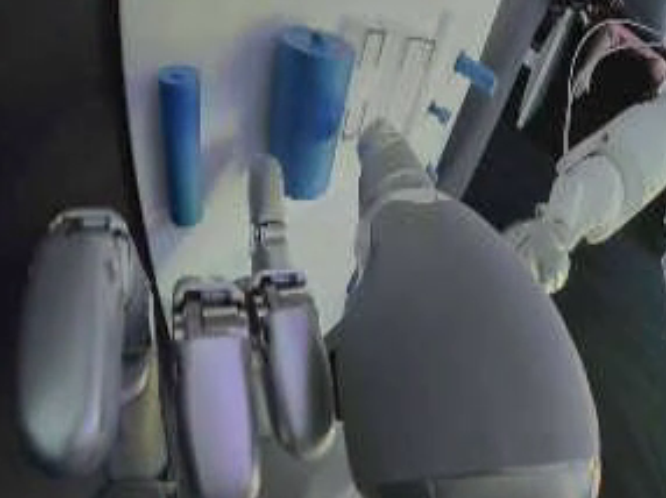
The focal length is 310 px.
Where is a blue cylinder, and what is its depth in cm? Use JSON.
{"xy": [310, 73], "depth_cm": 11.1}
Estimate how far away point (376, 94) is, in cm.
18.0
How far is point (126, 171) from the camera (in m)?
0.10
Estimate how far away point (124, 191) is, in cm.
10.5
